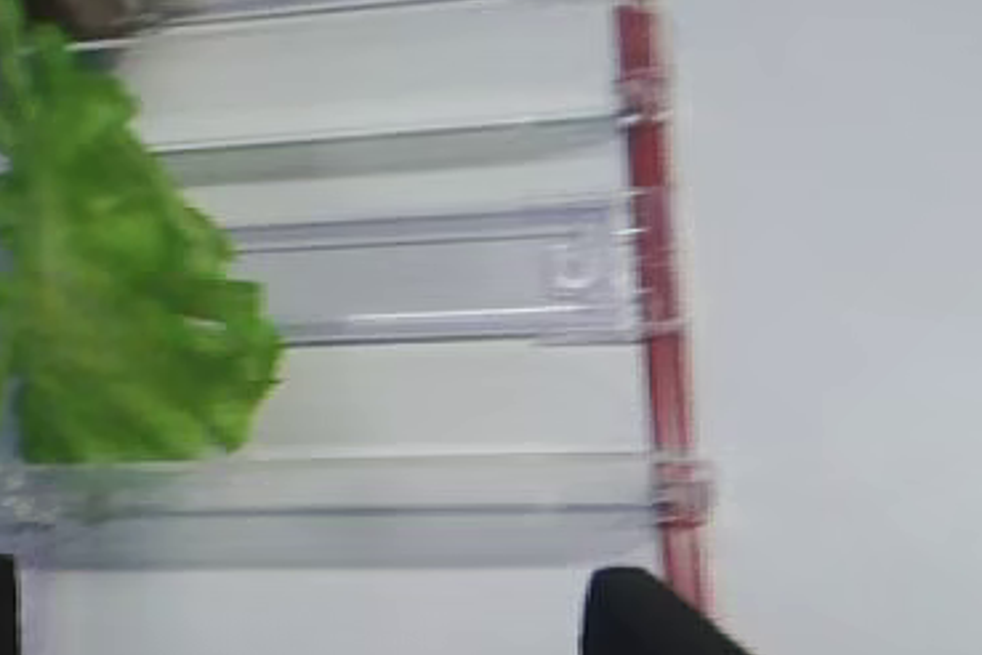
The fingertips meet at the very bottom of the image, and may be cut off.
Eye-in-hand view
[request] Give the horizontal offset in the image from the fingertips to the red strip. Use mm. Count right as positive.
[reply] 87
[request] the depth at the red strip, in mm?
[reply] 347
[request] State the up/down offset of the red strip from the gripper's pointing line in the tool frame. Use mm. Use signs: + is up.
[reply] 20
